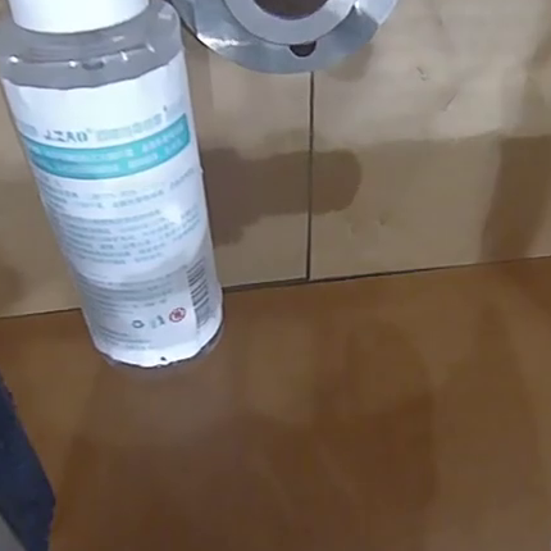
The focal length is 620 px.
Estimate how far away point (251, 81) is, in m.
0.158
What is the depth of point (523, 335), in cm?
19.0
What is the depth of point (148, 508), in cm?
15.2
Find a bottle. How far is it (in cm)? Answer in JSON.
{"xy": [89, 58], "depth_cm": 11.7}
